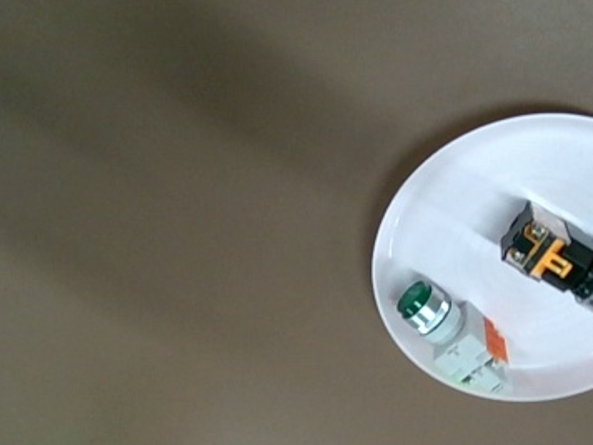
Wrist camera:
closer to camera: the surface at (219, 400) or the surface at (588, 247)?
surface at (588, 247)
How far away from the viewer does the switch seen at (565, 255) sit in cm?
32.7
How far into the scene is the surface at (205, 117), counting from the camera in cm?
36.6
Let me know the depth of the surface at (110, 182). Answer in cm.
39.2
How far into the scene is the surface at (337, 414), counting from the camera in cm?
44.0
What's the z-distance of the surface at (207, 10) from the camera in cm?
34.3
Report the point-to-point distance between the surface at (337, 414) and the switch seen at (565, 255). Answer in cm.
19.7
